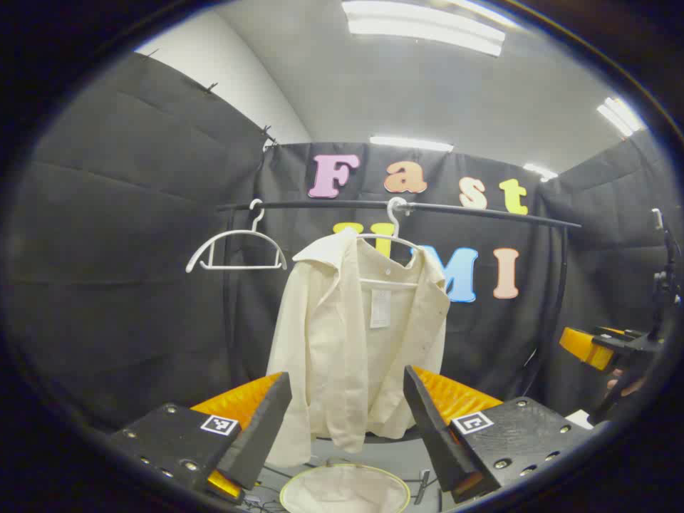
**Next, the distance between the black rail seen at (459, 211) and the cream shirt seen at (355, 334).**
About 15.6 inches

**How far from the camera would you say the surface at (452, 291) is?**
About 41.3 inches

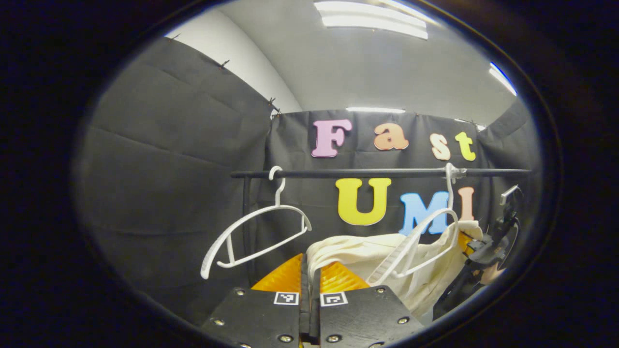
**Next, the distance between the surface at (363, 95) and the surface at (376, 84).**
About 14.5 inches

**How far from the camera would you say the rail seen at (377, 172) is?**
About 10.1 inches

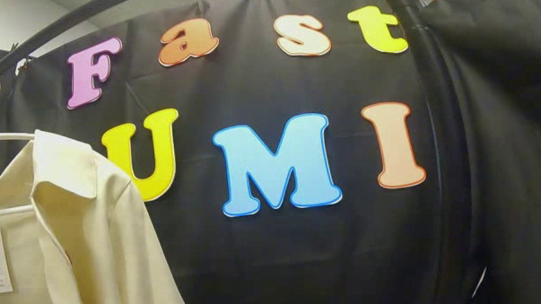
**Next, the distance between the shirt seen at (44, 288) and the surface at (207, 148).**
About 26.8 inches

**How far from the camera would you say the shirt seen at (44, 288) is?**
About 8.0 inches

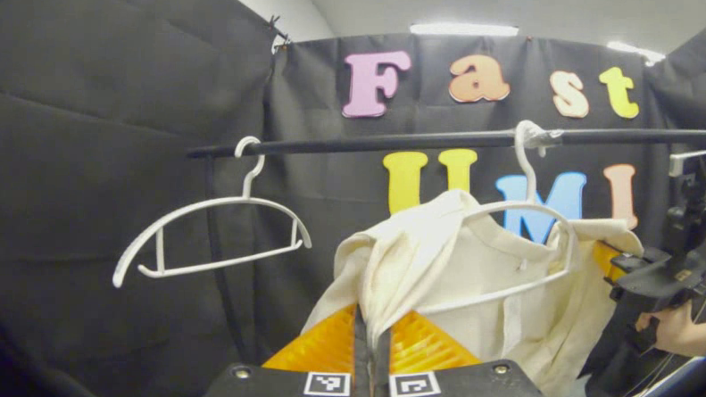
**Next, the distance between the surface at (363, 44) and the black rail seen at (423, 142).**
About 41.4 inches

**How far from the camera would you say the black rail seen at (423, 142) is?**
About 12.2 inches

